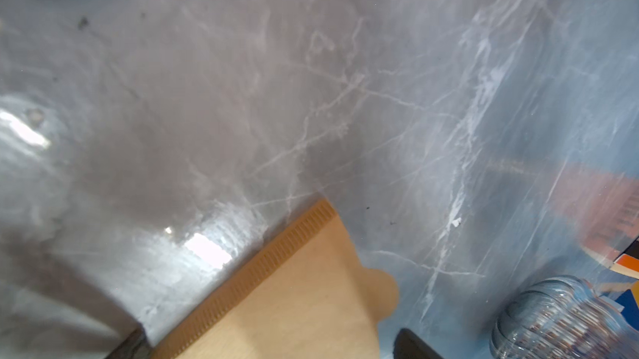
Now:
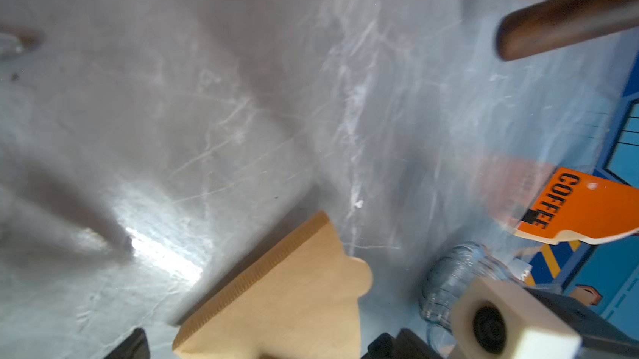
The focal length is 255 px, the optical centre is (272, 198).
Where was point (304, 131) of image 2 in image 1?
[417, 126]
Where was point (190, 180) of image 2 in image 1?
[275, 179]
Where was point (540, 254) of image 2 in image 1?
[629, 292]
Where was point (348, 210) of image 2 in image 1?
[442, 228]
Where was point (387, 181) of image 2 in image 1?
[494, 196]
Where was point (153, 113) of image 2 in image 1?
[247, 88]
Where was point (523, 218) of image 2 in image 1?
[626, 250]
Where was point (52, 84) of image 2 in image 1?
[129, 37]
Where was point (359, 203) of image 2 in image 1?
[457, 221]
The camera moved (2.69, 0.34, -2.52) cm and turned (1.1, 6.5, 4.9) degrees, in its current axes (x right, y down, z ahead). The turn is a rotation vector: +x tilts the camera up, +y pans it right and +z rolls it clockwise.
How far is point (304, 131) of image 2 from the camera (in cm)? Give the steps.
Match in image 1: (417, 126)
Lens distortion: small
Without the rotation = (417, 126) rotated by (-1.1, -6.5, -4.9) degrees = (374, 125)
Disparity in x = 374 - 304 = 70 px
Pixels from centre = 374 - 272 = 102 px
Depth = (focal length * move right - pixels from centre * move ahead) / disparity = (255 * 2.69 - 102 * (-2.52)) / 70 = (685.95 - (-257.04)) / 70 = 942.99 / 70 = 13.5 cm
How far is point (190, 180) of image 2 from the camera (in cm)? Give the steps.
Match in image 1: (275, 179)
Lens distortion: small
Without the rotation = (275, 179) rotated by (-1.1, -6.5, -4.9) degrees = (245, 185)
Disparity in x = 245 - 190 = 55 px
Pixels from centre = 245 - 272 = -27 px
Depth = (focal length * move right - pixels from centre * move ahead) / disparity = (255 * 2.69 - (-27) * (-2.52)) / 55 = (685.95 - 68.04) / 55 = 617.91 / 55 = 11.2 cm
